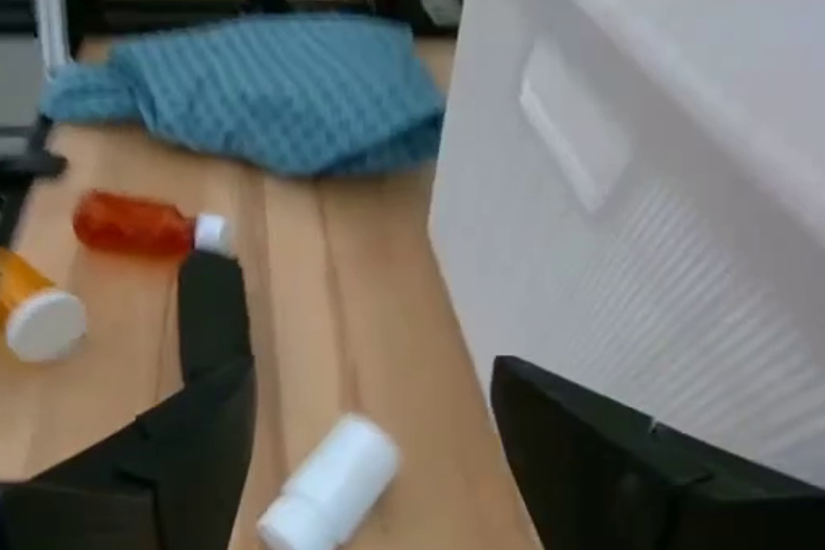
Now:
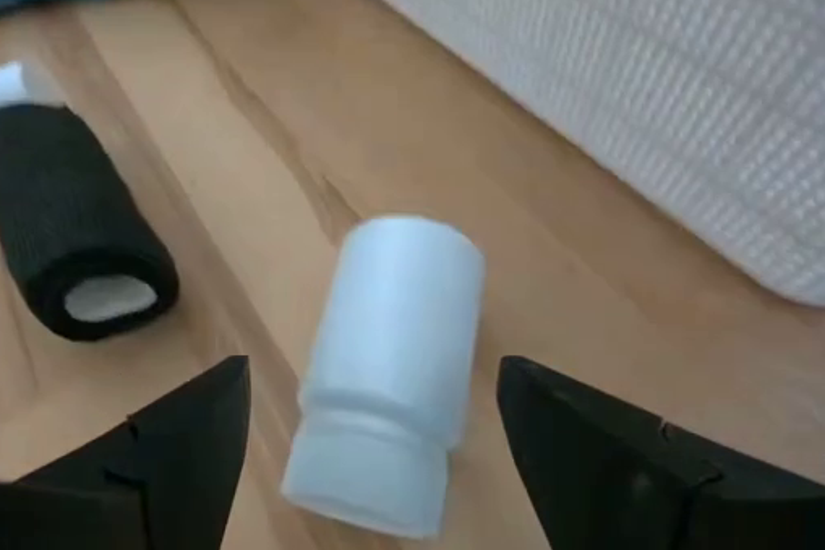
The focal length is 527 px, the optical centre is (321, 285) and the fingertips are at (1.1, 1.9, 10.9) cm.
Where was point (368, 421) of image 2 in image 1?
[309, 513]
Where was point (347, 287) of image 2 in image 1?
[329, 447]
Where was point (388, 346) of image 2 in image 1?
[334, 484]
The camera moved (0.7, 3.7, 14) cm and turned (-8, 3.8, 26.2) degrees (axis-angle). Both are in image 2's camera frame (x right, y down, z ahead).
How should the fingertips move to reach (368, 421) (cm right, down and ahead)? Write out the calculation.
Same point in image 1: (309, 513)
Lens distortion: small, but there's too little parallax to triangulate reliably
Estimated depth ≈ 11.0 cm
Right of the camera = (x - centre x) * depth / focal length = (368 - 321) * 11.0 / 527 = 1.0 cm
Down from the camera = (y - centre y) * depth / focal length = (421 - 285) * 11.0 / 527 = 2.8 cm
From the fingertips = (right, down, depth) - fingertips = (1.0, 2.8, 11.0) - (1.1, 1.9, 10.9) = (-0.1, 0.9, 0.1) cm
Would the fingertips close on that exact spot? yes
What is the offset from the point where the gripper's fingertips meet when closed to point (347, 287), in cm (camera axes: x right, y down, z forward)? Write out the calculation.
Same point in image 1: (329, 447)
Lens distortion: small
With the camera's turn undone = (329, 447) rotated by (8, -3.8, -26.2) degrees = (348, 360)
Parallax in y = 360 - 287 = 73 px
Pixels from centre = 360 - 285 = 75 px
Depth = (focal length * move down - pixels from centre * move ahead) / parallax = (527 * 3.7 - 75 * 14) / 73 = (1949.9 - 1050) / 73 = 899.9 / 73 = 12.3 cm
Right of the camera = (x - centre x) * depth / focal length = (347 - 321) * 12.3 / 527 = 0.6 cm
Down from the camera = (y - centre y) * depth / focal length = (287 - 285) * 12.3 / 527 = 0.0 cm
From the fingertips = (right, down, depth) - fingertips = (0.6, 0.0, 12.3) - (1.1, 1.9, 10.9) = (-0.5, -1.9, 1.4) cm
Would the fingertips close on that exact spot? no
